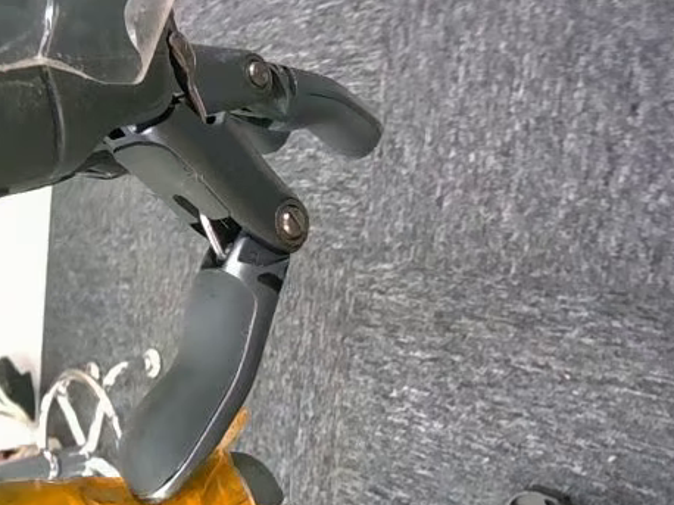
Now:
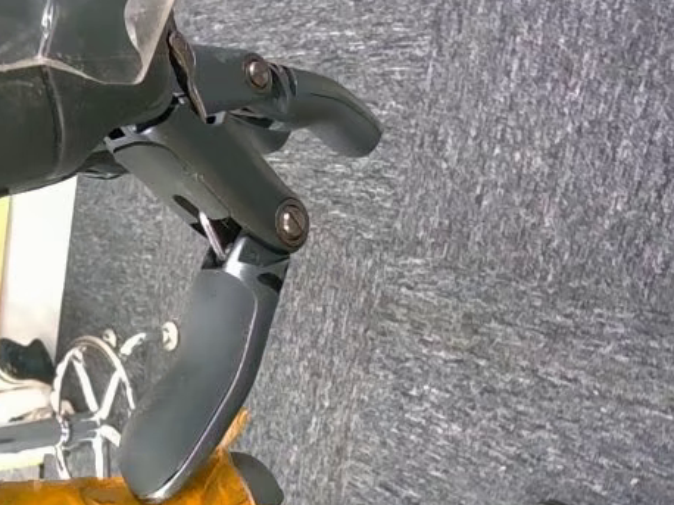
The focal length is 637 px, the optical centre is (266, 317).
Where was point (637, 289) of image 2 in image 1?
[596, 273]
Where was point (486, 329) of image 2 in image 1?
[457, 325]
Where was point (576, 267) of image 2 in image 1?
[536, 257]
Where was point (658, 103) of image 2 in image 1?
[596, 96]
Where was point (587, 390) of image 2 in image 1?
[559, 375]
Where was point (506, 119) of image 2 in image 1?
[458, 123]
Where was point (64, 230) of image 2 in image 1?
[40, 267]
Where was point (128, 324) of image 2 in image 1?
[110, 355]
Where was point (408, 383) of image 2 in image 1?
[388, 386]
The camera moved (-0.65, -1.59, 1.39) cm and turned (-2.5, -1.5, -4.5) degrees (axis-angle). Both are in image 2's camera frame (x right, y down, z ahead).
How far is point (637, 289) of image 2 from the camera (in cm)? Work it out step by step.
In image 1: (596, 273)
Lens distortion: small
Without the rotation = (596, 273) rotated by (2.5, 1.5, 4.5) degrees = (622, 271)
Disparity in y = 271 - 289 = -18 px
Pixels from centre = 271 - 317 = -46 px
Depth = (focal length * move down - pixels from centre * move ahead) / disparity = (637 * (-1.59) - (-46) * 1.39) / (-18) = (-1012.83 - (-63.94)) / (-18) = -948.89 / (-18) = 52.7 cm
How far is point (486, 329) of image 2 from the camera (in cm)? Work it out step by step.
In image 1: (457, 325)
Lens distortion: small
Without the rotation = (457, 325) rotated by (2.5, 1.5, 4.5) degrees = (475, 313)
Disparity in y = 313 - 329 = -16 px
Pixels from centre = 313 - 317 = -4 px
Depth = (focal length * move down - pixels from centre * move ahead) / disparity = (637 * (-1.59) - (-4) * 1.39) / (-16) = (-1012.83 - (-5.56)) / (-16) = -1007.27 / (-16) = 63.0 cm
